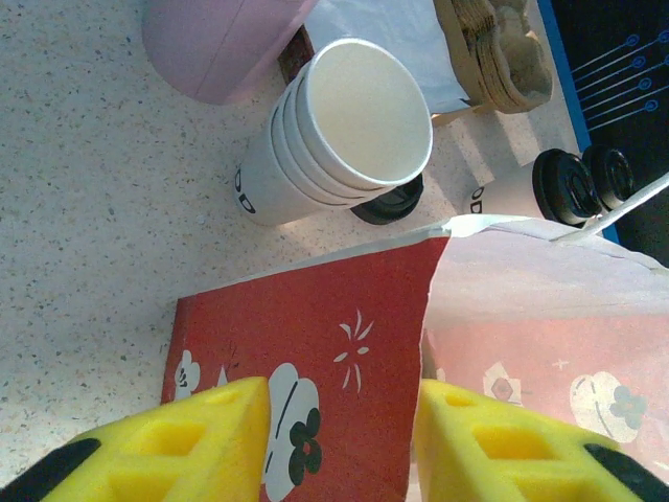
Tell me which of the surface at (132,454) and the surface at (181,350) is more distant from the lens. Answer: surface at (181,350)
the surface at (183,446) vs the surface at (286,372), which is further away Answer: surface at (286,372)
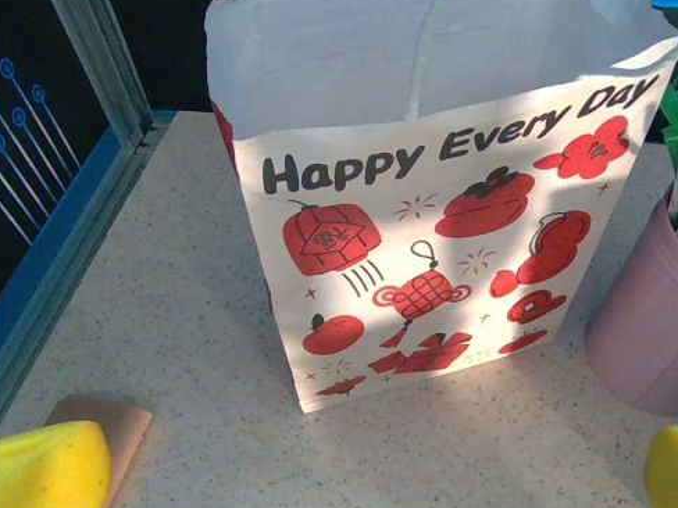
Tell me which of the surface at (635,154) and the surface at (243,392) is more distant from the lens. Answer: surface at (243,392)
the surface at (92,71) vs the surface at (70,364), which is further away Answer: surface at (92,71)
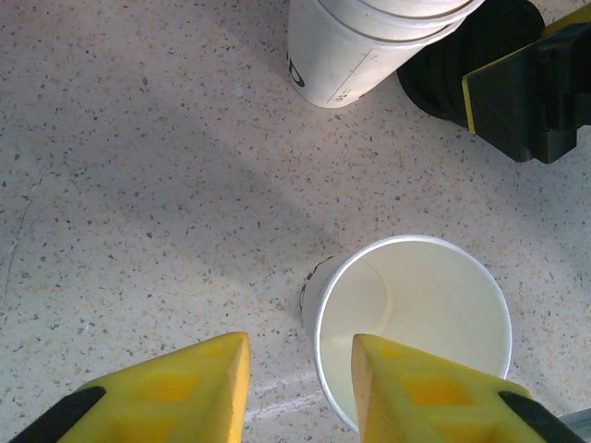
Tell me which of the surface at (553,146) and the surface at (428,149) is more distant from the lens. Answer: surface at (428,149)
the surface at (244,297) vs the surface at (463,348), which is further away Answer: surface at (244,297)
